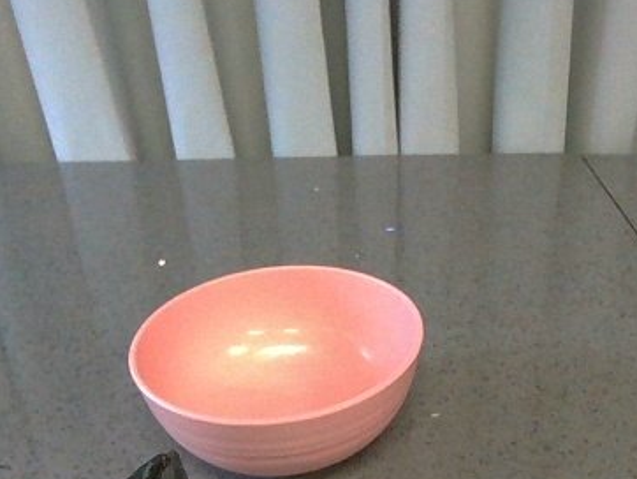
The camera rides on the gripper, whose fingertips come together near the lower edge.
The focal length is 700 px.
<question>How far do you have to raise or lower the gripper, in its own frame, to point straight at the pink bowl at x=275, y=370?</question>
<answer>down: 5.9 in</answer>
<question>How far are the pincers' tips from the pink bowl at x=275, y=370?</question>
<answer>11.3 in</answer>
